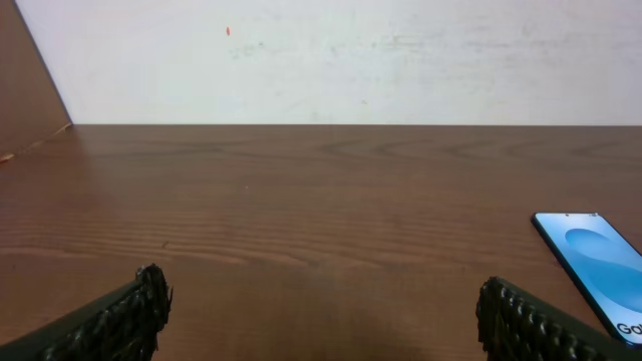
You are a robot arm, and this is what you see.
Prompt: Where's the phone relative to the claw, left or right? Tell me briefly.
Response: Hmm, right.

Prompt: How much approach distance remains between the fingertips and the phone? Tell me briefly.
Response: Approximately 17.4 centimetres.

